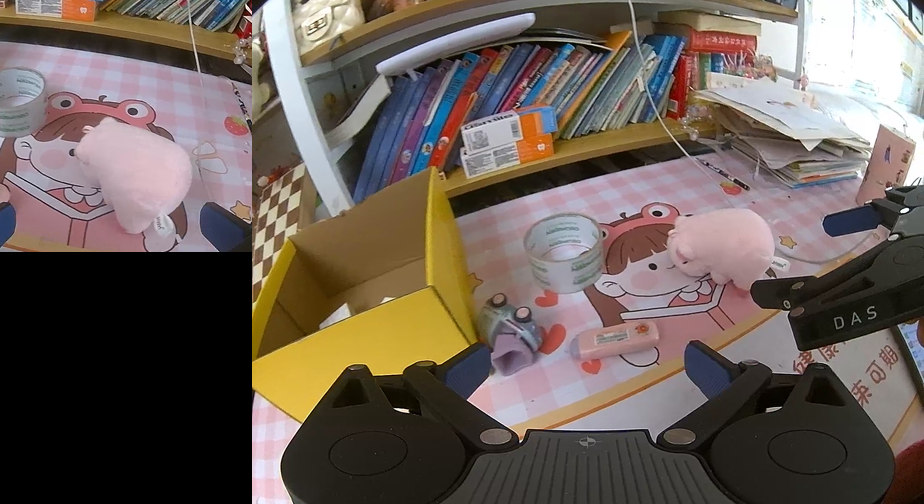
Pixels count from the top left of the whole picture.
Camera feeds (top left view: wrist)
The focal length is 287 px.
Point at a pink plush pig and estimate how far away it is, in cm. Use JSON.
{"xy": [135, 177], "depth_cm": 21.5}
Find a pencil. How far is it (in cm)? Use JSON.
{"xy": [244, 109], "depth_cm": 38.8}
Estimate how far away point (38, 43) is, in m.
0.518
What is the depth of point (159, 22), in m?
0.487
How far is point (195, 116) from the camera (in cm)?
37.2
